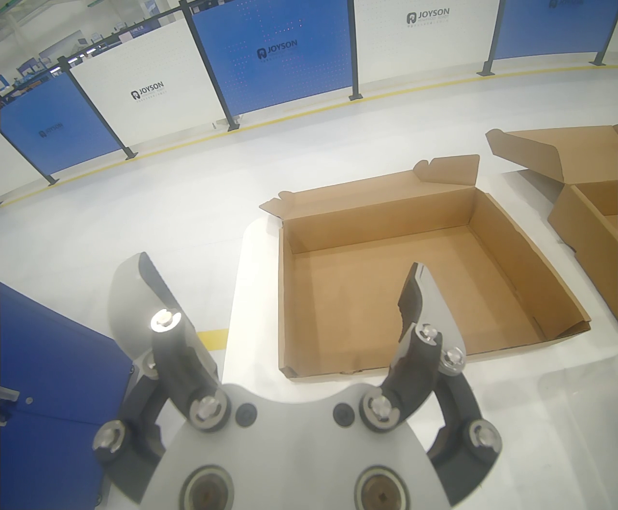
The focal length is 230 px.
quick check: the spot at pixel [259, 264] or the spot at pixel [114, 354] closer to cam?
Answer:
the spot at pixel [259, 264]
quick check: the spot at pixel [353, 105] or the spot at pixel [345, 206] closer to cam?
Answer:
the spot at pixel [345, 206]
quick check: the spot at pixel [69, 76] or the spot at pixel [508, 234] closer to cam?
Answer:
the spot at pixel [508, 234]
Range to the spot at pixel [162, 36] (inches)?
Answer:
roughly 84.2 inches
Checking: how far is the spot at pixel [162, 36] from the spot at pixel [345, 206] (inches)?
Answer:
roughly 122.5 inches
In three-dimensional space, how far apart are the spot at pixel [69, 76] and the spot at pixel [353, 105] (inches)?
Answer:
roughly 126.8 inches
